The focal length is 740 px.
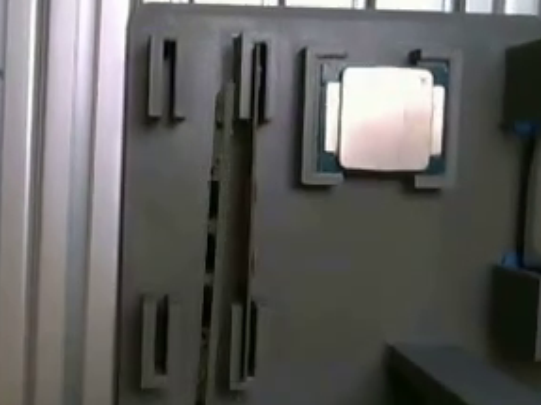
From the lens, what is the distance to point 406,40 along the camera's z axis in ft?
1.09

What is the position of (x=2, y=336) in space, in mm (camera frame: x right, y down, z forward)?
(-117, 59, 311)

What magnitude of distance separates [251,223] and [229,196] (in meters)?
0.01

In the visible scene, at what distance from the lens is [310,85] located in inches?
12.36

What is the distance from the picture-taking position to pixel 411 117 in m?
0.32

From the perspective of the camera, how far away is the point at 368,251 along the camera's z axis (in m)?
0.33

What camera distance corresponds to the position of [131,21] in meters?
0.31

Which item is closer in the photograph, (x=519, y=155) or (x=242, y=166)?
(x=242, y=166)

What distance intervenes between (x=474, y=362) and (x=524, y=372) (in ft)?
0.15

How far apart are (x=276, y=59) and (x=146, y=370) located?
141 millimetres

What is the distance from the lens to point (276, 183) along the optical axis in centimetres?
32.4

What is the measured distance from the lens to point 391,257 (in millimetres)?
335

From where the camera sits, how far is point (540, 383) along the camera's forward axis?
1.150 ft

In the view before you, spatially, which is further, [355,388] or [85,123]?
[355,388]

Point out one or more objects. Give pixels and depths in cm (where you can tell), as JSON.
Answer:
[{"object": "ram", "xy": [225, 232]}, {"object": "square silver processor", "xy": [385, 119], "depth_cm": 31.8}, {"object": "grey fixture plate", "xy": [366, 306], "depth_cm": 33.4}]

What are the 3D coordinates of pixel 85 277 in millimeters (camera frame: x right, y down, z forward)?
(-80, 33, 316)

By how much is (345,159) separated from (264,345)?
0.09 meters
